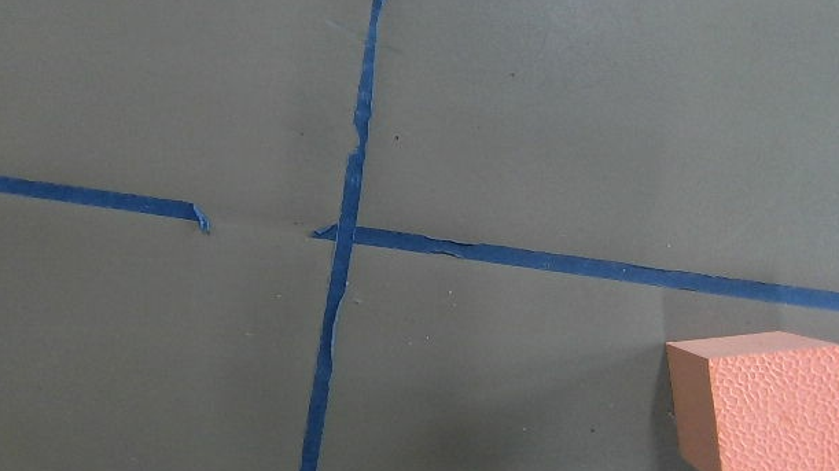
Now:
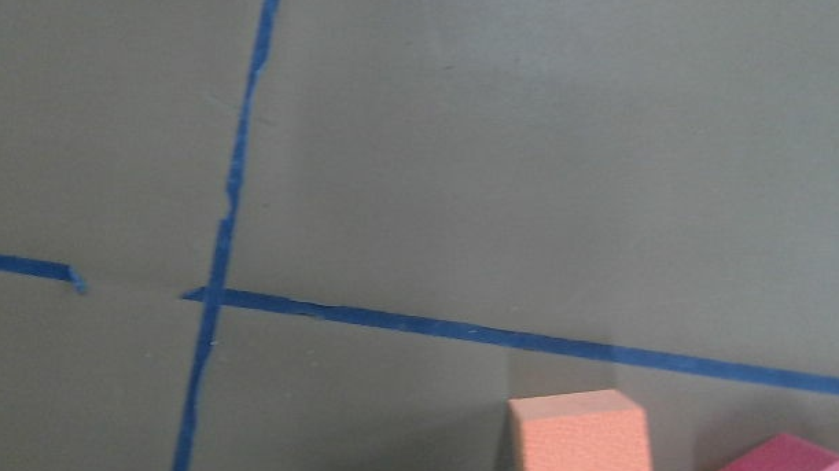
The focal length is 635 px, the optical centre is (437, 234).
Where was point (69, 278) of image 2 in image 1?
[193, 216]
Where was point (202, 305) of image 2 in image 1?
[334, 244]
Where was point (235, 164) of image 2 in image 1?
[365, 94]
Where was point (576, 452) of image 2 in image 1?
[768, 392]
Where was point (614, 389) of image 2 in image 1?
[782, 331]
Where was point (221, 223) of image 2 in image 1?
[351, 157]
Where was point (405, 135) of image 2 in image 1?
[548, 59]
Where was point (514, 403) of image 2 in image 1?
[675, 345]
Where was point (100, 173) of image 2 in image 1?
[222, 107]
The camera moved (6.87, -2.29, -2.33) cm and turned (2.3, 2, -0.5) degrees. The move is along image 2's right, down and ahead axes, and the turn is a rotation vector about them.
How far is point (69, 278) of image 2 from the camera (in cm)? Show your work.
Match in image 1: (193, 216)
Lens distortion: small
With the camera's turn undone = (193, 216) rotated by (-2.3, -2, 0.5) degrees = (167, 239)
Shift in x = 167 - 69 = 98 px
Pixels from centre = 167 - 437 = -270 px
Depth = (focal length × move right - pixels from centre × move ahead) / shift = (635 × 6.87 - (-270) × (-2.33)) / 98 = (4362.45 - 629.1) / 98 = 3733.35 / 98 = 38.1 cm
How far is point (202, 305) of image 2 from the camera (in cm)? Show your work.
Match in image 1: (334, 244)
Lens distortion: small
With the camera's turn undone = (334, 244) rotated by (-2.3, -2, 0.5) degrees = (311, 269)
Shift in x = 311 - 202 = 109 px
Pixels from centre = 311 - 437 = -126 px
Depth = (focal length × move right - pixels from centre × move ahead) / shift = (635 × 6.87 - (-126) × (-2.33)) / 109 = (4362.45 - 293.58) / 109 = 4068.87 / 109 = 37.3 cm
